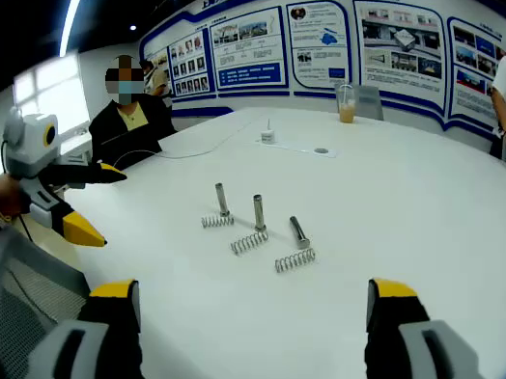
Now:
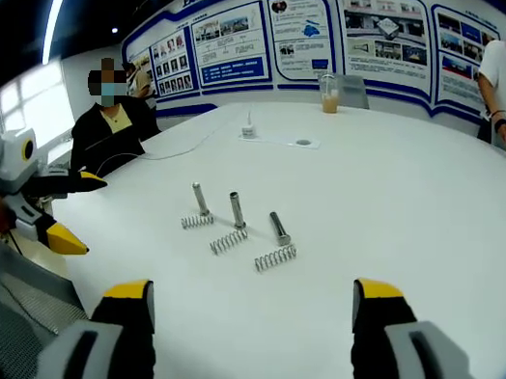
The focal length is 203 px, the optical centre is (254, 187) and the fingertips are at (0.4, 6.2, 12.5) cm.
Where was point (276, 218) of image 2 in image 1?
[296, 222]
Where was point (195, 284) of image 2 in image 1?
[213, 283]
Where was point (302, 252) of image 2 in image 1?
[321, 256]
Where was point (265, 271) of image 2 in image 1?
[284, 273]
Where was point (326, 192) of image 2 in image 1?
[344, 199]
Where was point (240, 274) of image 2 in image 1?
[259, 275]
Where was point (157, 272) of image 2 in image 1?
[172, 270]
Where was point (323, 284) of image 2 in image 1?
[339, 288]
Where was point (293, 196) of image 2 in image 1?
[311, 201]
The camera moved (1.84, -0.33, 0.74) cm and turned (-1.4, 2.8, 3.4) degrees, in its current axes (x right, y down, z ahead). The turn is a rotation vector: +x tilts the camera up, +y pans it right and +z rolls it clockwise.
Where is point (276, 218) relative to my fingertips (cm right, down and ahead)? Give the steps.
Match in image 1: (296, 222)
Lens distortion: too large to triangulate
Estimated depth ≈ 28.9 cm
Right of the camera = (x - centre x) * depth / focal length = (276 - 254) * 28.9 / 203 = 3.1 cm
Down from the camera = (y - centre y) * depth / focal length = (218 - 187) * 28.9 / 203 = 4.4 cm
Offset = (right, down, depth) - fingertips = (3.1, 4.4, 28.9) - (0.4, 6.2, 12.5) = (2.7, -1.8, 16.4) cm
If I closed now, would that point be between the fingertips? no
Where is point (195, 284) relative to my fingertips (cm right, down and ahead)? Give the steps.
Match in image 1: (213, 283)
Lens distortion: too large to triangulate
Estimated depth ≈ 21.8 cm
Right of the camera ≈ -7.1 cm
Down from the camera ≈ 11.7 cm
Offset = (right, down, depth) - fingertips = (-7.1, 11.7, 21.8) - (0.4, 6.2, 12.5) = (-7.5, 5.5, 9.3) cm
If I closed now, would that point be between the fingertips? no
